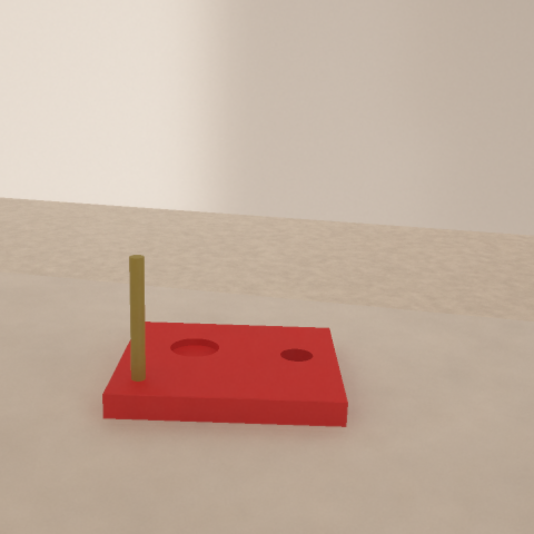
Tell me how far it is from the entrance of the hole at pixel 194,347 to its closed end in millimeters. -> 4 mm
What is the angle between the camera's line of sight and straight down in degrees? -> 75°
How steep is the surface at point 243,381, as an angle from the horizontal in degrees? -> 0°
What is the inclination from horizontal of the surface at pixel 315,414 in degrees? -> 90°
